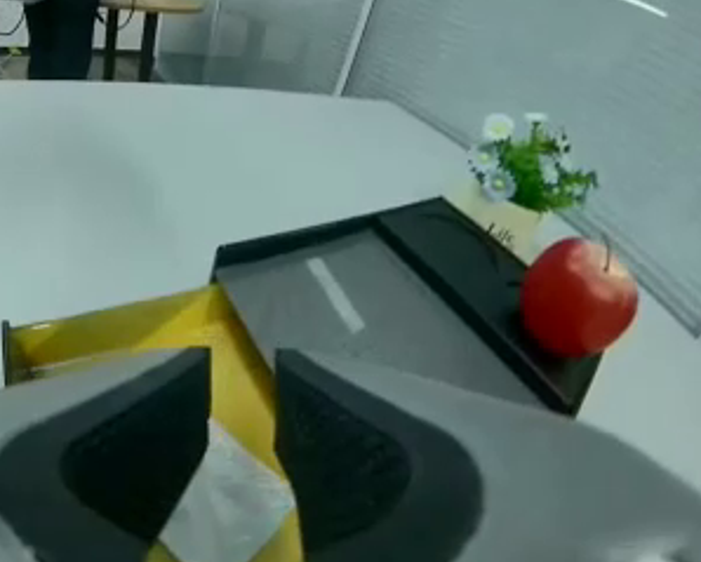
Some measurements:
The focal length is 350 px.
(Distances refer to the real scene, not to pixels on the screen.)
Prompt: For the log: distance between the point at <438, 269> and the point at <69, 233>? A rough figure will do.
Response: 12 inches.

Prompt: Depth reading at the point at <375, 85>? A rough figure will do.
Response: 38 inches.

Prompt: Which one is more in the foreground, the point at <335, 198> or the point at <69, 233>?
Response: The point at <69, 233>.

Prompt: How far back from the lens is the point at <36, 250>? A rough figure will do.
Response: 8 inches.

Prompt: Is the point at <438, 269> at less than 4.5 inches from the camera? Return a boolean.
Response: False

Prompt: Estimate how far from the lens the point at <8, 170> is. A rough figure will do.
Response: 9 inches.

